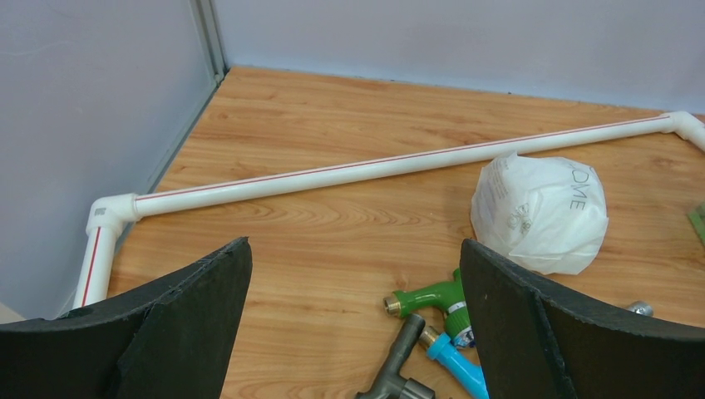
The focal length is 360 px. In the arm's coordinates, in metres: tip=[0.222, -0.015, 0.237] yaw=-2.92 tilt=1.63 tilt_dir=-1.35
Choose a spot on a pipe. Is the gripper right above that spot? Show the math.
Pipe: pixel (125, 208)
Spot straight below the gripper: (343, 394)
Offset right in the picture ≈ -0.257 m
Offset up in the picture ≈ 0.182 m
Picture right, in the arm's axes = (cos(yaw), sin(yaw)) = (cos(-2.92), sin(-2.92)) = (-0.976, -0.220)
Picture up, in the arm's axes = (-sin(yaw), cos(yaw)) = (0.220, -0.976)
Move = offset right × picture right + offset up × picture up = -0.257 × (-0.976, -0.220) + 0.182 × (0.220, -0.976) = (0.291, -0.121) m
Goal = tip + move = (0.222, -0.015) + (0.291, -0.121) = (0.513, -0.136) m
Length of the move = √(0.291² + (-0.121)²) = 0.315 m
Lined up (within 0.02 m)? 0.315 ≥ 0.02, so no
